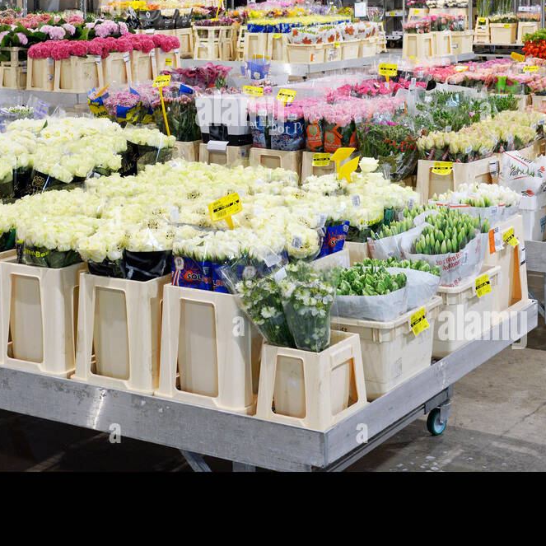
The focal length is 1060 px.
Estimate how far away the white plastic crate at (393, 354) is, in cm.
295.9
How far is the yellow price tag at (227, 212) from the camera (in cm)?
318.2
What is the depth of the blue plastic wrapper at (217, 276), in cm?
292.6
